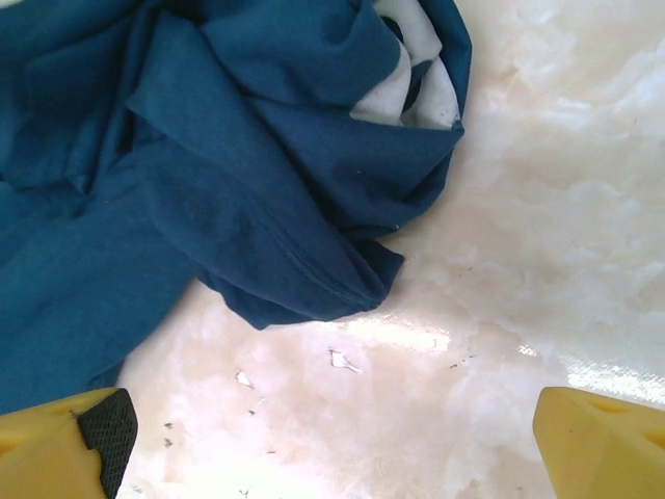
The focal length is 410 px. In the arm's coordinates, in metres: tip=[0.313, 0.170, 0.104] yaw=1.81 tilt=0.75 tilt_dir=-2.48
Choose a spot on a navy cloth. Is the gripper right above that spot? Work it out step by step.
Navy cloth: pixel (181, 140)
Where the gripper would land: (408, 378)
Offset right in the image ≈ -0.068 m
Offset up in the image ≈ 0.089 m
Image right, in the arm's axes = (cos(yaw), sin(yaw)) = (cos(1.81), sin(1.81)) = (-0.237, 0.972)
Image up, in the arm's axes = (-sin(yaw), cos(yaw)) = (-0.972, -0.237)
Move = offset right × image right + offset up × image up = -0.068 × (-0.237, 0.972) + 0.089 × (-0.972, -0.237) = (-0.070, -0.087) m
New position = tip + move = (0.313, 0.170) + (-0.070, -0.087) = (0.243, 0.083) m
Length of the move = √((-0.070)² + (-0.087)²) = 0.112 m
Lined up (within 0.02 m)? 0.112 ≥ 0.02, so no
